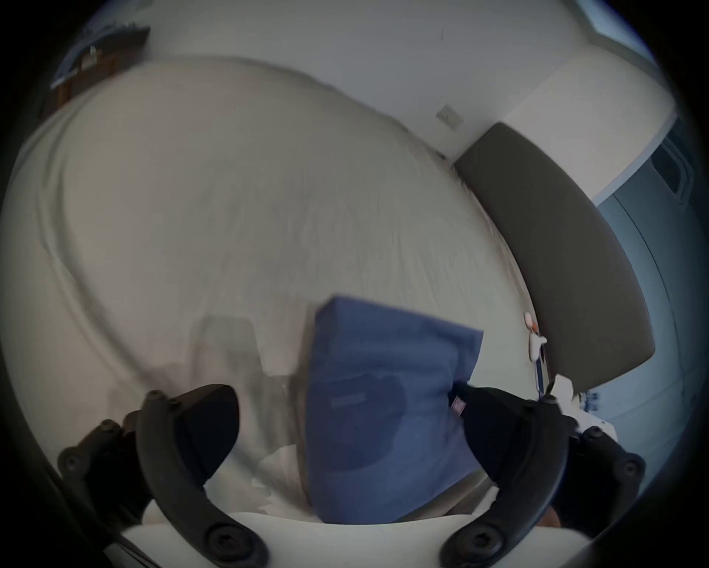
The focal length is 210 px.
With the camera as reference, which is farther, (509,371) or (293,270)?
(509,371)

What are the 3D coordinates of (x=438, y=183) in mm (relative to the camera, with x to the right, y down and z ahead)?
(302, -365, 662)

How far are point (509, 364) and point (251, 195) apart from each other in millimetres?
558

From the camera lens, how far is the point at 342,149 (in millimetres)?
385

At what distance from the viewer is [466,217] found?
0.646 meters

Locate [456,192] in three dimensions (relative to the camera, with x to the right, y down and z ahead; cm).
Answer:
(41.9, -38.2, 75.3)

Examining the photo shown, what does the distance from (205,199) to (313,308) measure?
0.547 feet

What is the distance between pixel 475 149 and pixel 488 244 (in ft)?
2.821

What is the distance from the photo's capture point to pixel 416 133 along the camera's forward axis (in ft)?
3.443

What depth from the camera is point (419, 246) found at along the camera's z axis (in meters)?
0.348

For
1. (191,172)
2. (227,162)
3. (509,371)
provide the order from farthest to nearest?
(509,371)
(227,162)
(191,172)

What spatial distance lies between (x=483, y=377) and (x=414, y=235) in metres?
0.275

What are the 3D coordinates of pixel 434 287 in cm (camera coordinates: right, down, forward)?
(12.3, 0.4, 31.3)

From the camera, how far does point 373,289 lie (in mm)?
242

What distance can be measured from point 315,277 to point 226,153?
0.222 m

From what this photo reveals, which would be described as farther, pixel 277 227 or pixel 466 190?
pixel 466 190

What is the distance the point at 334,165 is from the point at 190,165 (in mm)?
235

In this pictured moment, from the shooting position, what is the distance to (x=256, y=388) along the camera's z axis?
0.434 feet

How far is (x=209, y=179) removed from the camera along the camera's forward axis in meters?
0.187

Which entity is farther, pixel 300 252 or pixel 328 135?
pixel 328 135

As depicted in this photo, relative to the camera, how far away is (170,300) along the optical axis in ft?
0.402

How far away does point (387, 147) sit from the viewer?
1.860 ft

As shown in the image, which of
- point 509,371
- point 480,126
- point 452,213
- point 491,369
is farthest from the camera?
point 480,126
